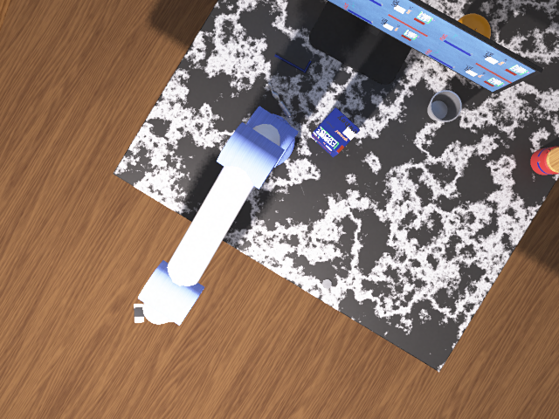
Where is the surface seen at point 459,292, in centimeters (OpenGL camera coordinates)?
(41.5, -19.2, -230.7)

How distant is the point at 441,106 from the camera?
7.535ft

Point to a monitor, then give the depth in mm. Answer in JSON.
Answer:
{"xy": [417, 33], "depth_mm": 1997}

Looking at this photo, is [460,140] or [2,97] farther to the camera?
[2,97]

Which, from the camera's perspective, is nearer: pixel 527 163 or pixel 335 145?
pixel 335 145

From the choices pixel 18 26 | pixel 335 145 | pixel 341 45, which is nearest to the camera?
pixel 335 145

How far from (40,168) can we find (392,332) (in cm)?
127.9

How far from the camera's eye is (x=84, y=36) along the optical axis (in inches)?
118.77

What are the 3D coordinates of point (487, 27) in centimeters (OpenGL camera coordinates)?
(46.3, 40.5, -223.2)

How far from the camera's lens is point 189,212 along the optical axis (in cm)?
230.4

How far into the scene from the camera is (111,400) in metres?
3.033

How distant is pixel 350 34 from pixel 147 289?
0.767 meters

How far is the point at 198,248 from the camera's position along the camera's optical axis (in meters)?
1.967

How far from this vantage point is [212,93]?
2.300 m

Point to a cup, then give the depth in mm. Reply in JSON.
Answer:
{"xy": [445, 106], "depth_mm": 2297}

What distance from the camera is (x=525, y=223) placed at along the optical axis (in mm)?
2305

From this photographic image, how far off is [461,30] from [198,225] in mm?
623

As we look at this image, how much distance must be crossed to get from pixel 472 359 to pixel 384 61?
1.137m

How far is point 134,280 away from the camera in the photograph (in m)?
3.028
